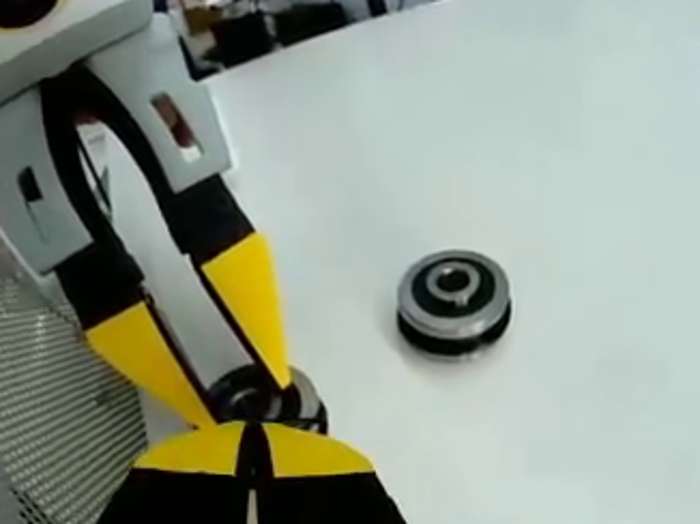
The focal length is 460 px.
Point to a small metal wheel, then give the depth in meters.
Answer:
[271, 398], 0.139 meters

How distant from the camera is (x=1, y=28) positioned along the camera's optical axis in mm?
78

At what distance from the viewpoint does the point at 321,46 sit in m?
0.544

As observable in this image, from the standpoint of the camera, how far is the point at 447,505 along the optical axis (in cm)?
12.0

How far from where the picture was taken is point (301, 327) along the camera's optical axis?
18.5cm

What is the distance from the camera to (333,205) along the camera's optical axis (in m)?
0.250

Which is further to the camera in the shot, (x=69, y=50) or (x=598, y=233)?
(x=598, y=233)

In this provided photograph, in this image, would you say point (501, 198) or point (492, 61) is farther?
point (492, 61)

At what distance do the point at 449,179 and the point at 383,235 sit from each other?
5.7 cm

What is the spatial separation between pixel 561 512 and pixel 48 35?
0.650 feet

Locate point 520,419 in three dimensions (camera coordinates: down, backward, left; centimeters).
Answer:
(5.3, -13.6, -5.8)

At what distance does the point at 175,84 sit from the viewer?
12.7 cm

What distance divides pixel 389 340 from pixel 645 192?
0.159m

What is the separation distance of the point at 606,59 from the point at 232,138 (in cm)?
35.6

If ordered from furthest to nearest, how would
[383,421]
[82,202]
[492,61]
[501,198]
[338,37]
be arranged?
[338,37] → [492,61] → [501,198] → [383,421] → [82,202]

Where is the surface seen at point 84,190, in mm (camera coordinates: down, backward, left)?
(-21, -124, 84)

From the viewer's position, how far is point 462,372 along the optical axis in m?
0.155

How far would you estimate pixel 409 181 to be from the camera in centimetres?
25.3
